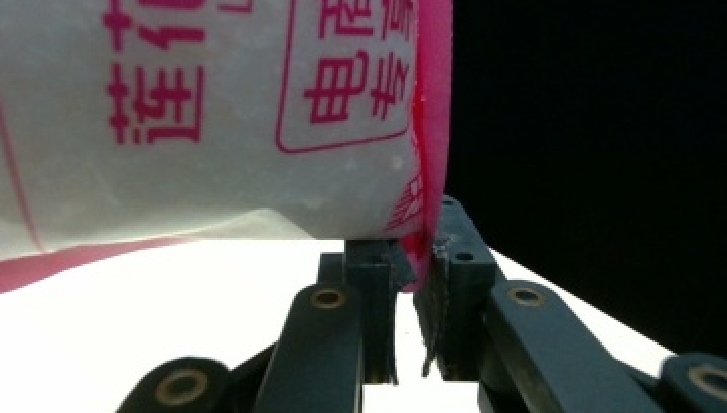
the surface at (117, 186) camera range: 0.062 m
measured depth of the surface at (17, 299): 0.229 m
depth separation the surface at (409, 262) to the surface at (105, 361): 0.116 m
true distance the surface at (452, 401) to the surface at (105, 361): 0.164 m
